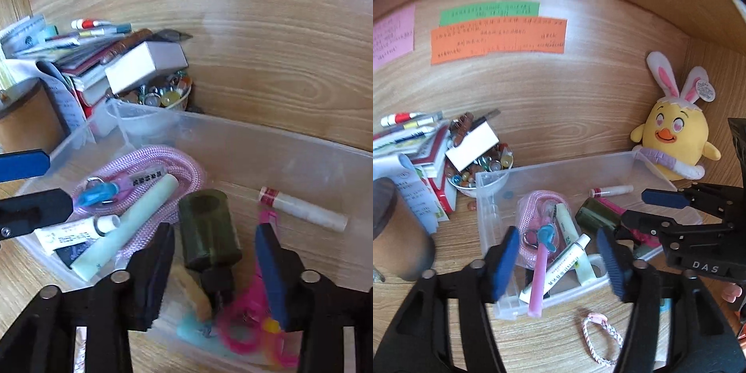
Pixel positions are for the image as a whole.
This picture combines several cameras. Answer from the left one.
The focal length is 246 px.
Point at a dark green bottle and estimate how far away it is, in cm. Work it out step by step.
Location: (210, 228)
Endpoints: (182, 260), (239, 245)
Span in pixels = sqrt((239 - 182)^2 + (260 - 245)^2) = 59 px
Real span ≈ 3.9 cm
Depth = focal length * real span / span in pixels = 246 * 3.9 / 59 = 16.3 cm
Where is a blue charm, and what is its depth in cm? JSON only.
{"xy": [99, 191], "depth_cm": 16.4}
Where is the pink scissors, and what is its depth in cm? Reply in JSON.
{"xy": [249, 320], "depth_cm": 14.0}
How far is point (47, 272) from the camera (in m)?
0.18
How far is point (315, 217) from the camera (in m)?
0.20
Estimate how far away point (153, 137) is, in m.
0.25
